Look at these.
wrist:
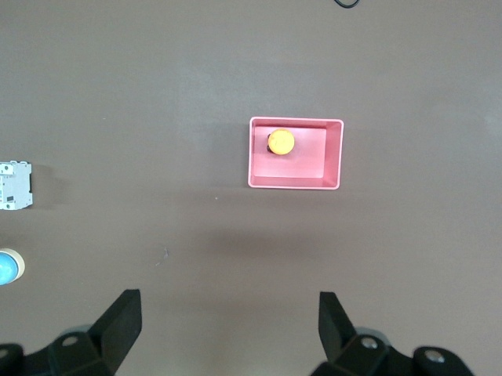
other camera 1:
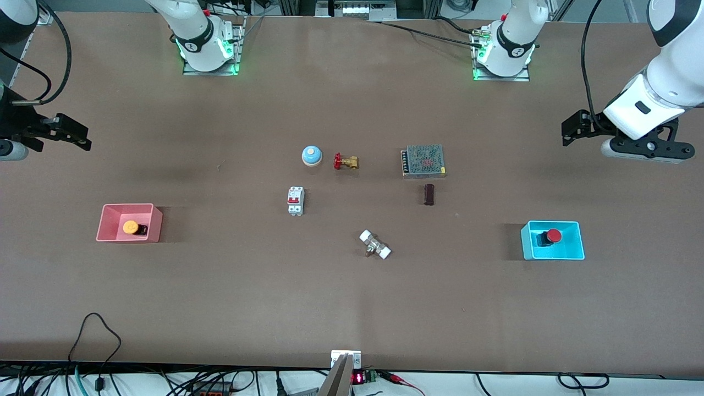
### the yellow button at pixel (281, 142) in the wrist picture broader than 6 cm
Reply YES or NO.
NO

